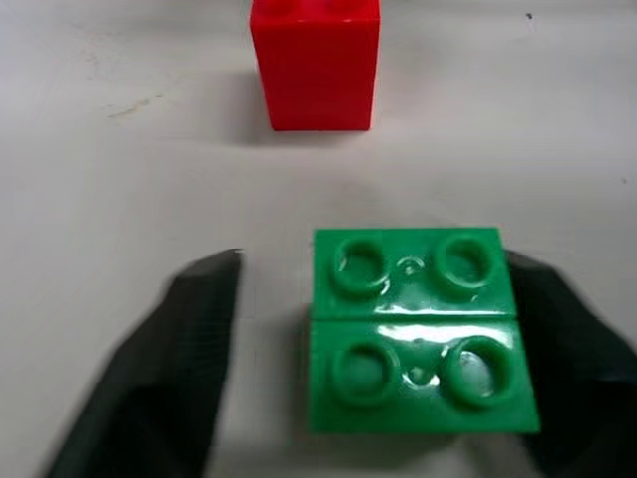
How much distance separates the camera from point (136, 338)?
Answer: Around 69 millimeters.
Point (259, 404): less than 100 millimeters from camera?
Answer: Yes.
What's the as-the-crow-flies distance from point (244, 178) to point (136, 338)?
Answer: Around 56 millimeters.
